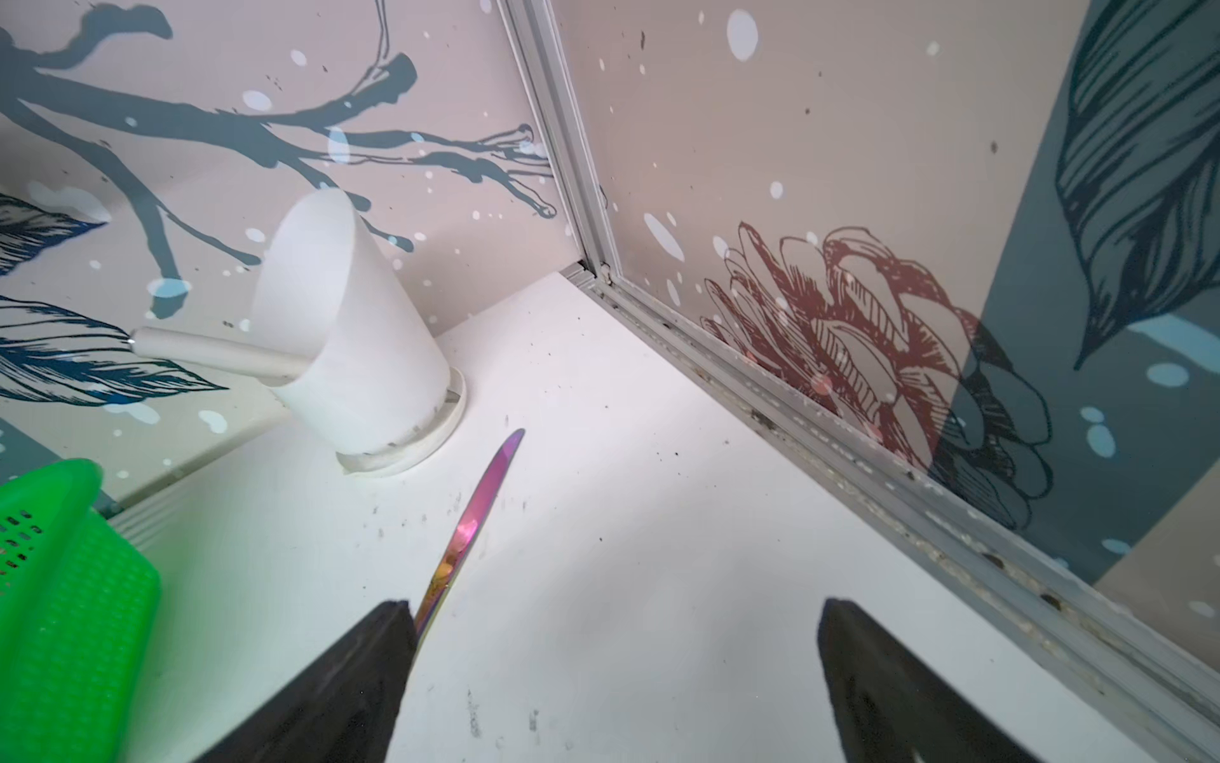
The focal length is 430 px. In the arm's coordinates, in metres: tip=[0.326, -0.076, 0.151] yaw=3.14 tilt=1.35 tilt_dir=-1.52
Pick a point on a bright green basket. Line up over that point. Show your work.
Bright green basket: at (108, 608)
Spot straight below the gripper: below the picture
Gap right in the picture ≈ -0.349 m
Gap up in the picture ≈ 0.077 m
Picture right, in the arm's axes = (cos(yaw), sin(yaw)) = (cos(3.14), sin(3.14)) = (-1.000, 0.002)
Picture up, in the arm's axes = (-sin(yaw), cos(yaw)) = (-0.002, -1.000)
Move = gap right * picture right + gap up * picture up = -0.349 * (-1.000, 0.002) + 0.077 * (-0.002, -1.000) = (0.349, -0.078) m
New position = tip + move = (0.326, -0.076) + (0.349, -0.078) = (0.675, -0.154) m
Length of the move = sqrt(0.349^2 + (-0.078)^2) = 0.358 m
Lined up already (within 0.02 m)? 0.358 >= 0.02, so no
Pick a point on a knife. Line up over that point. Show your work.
Knife: at (476, 512)
Spot straight below the gripper: below the picture
Gap right in the picture ≈ -0.131 m
Gap up in the picture ≈ 0.135 m
Picture right, in the arm's axes = (cos(yaw), sin(yaw)) = (cos(3.14), sin(3.14)) = (-1.000, 0.002)
Picture up, in the arm's axes = (-sin(yaw), cos(yaw)) = (-0.002, -1.000)
Move = gap right * picture right + gap up * picture up = -0.131 * (-1.000, 0.002) + 0.135 * (-0.002, -1.000) = (0.131, -0.135) m
New position = tip + move = (0.326, -0.076) + (0.131, -0.135) = (0.457, -0.211) m
Length of the move = sqrt(0.131^2 + (-0.135)^2) = 0.188 m
Lined up already (within 0.02 m)? 0.188 >= 0.02, so no
